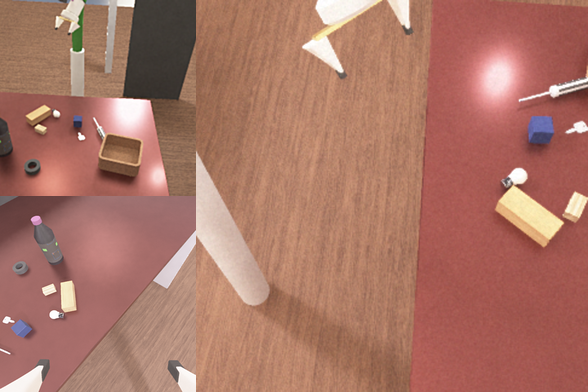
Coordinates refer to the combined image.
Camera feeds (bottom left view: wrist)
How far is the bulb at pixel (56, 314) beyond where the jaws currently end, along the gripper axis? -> 32.3 centimetres.
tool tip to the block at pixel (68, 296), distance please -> 36.8 centimetres.
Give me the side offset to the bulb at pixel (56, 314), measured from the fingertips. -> 14.2 centimetres to the left.
